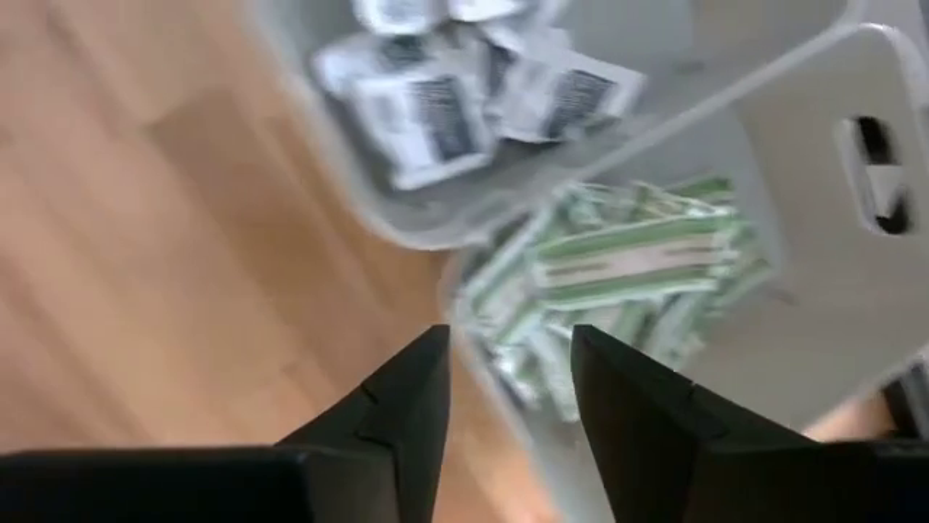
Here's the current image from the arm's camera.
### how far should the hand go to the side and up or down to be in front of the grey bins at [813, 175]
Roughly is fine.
Move 6 inches to the right and 1 inch up to align with the grey bins at [813, 175].

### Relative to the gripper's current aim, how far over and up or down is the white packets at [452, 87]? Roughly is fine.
Approximately 1 inch to the left and 2 inches up.

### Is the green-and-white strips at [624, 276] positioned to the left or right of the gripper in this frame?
Pretty sure it's right.

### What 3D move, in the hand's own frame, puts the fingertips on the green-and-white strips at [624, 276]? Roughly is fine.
The hand-frame displacement from the fingertips to the green-and-white strips at [624, 276] is 2 inches to the right, 1 inch down and 4 inches forward.

